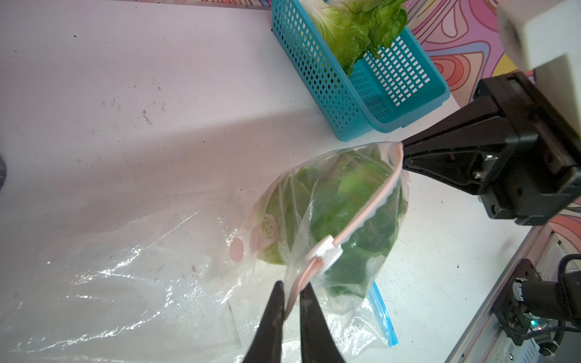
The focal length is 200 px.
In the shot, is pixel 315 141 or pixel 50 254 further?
pixel 315 141

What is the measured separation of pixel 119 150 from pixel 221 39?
0.257 m

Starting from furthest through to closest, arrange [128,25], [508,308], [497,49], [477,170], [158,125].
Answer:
[497,49] > [508,308] > [128,25] > [158,125] > [477,170]

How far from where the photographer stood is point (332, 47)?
1.196 ft

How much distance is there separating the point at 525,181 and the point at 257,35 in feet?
1.477

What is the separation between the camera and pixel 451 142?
163mm

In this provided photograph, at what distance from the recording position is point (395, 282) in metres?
0.335

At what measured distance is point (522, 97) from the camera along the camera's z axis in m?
0.151

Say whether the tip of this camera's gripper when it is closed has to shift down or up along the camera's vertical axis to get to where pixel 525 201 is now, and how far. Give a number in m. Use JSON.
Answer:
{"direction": "up", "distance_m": 0.034}

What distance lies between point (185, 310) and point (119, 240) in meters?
0.103

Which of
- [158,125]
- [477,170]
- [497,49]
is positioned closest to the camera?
[477,170]

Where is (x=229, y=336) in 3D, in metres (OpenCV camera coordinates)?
(-0.071, 0.170, 0.232)

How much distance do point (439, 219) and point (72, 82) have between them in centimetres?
64.3

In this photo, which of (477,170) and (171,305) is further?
(171,305)

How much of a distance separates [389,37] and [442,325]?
510 millimetres

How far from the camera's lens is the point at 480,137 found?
15.1 cm

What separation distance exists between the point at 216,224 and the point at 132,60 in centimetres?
26.3

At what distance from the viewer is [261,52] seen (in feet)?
1.314

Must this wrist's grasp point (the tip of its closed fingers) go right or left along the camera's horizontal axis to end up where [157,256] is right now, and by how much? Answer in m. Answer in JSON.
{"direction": "left", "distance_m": 0.155}

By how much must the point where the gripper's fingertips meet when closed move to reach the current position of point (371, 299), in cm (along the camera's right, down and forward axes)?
(12.0, 12.0, 20.9)

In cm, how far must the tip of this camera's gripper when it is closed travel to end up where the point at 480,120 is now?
18.5

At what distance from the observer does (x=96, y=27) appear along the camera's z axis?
0.981 ft

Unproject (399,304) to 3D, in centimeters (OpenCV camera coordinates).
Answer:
(17.2, 18.9, 32.4)

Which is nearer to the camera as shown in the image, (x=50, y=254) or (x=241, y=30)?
(x=50, y=254)

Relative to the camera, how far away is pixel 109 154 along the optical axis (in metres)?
0.250

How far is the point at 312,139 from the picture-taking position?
0.374 m

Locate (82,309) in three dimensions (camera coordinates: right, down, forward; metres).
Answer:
(-0.204, 0.120, 0.198)
